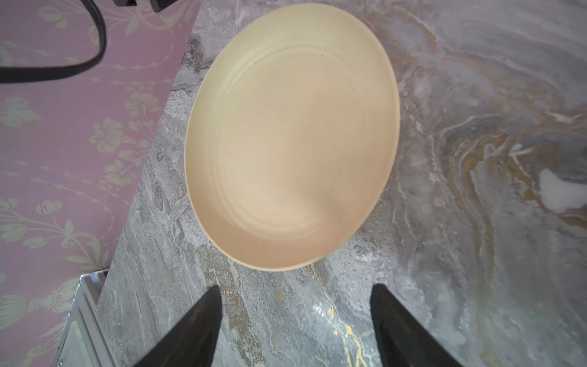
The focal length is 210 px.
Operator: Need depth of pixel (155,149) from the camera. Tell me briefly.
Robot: Approximately 29.2 centimeters.
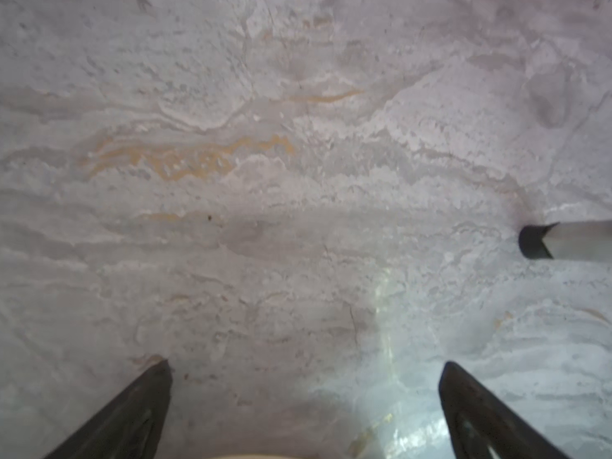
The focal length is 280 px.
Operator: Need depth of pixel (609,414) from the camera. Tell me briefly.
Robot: Approximately 14.6 centimeters.
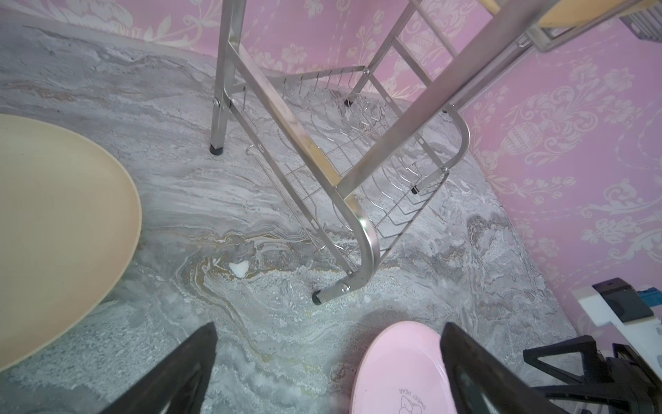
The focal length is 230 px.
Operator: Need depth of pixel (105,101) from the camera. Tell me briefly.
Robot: Approximately 27.4 centimeters.
